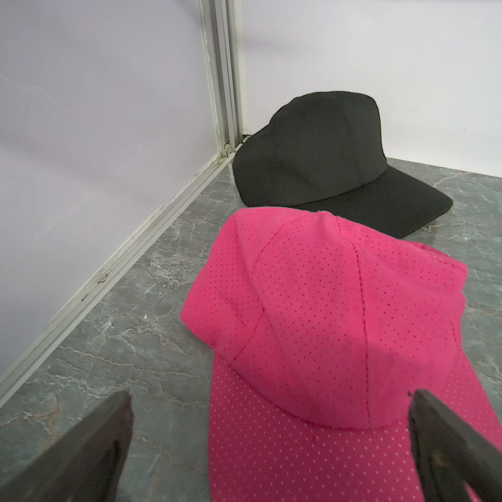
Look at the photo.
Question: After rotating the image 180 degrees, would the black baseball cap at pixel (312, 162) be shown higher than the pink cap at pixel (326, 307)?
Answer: No.

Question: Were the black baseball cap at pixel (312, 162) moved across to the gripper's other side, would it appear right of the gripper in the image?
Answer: No.

